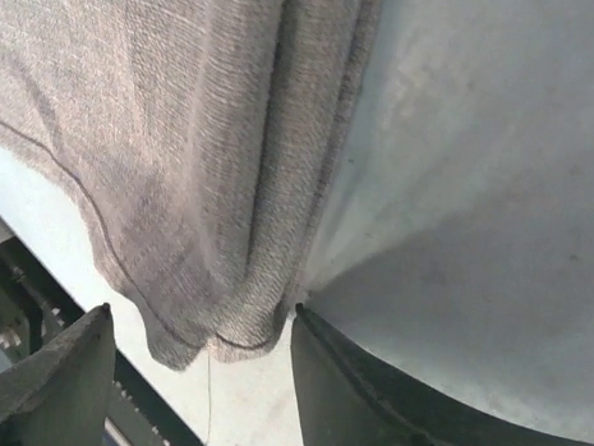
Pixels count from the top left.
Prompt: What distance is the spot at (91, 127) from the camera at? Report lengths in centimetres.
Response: About 17.2 centimetres.

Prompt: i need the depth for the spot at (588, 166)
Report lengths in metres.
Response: 0.095 metres, roughly.

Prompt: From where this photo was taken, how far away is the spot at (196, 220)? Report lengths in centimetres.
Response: Approximately 13.3 centimetres.

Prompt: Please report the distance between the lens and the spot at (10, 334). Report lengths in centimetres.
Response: The camera is 30.2 centimetres from the spot at (10, 334).

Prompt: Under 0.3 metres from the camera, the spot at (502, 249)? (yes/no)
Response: Yes.

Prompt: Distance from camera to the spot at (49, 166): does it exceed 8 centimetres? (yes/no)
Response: Yes.

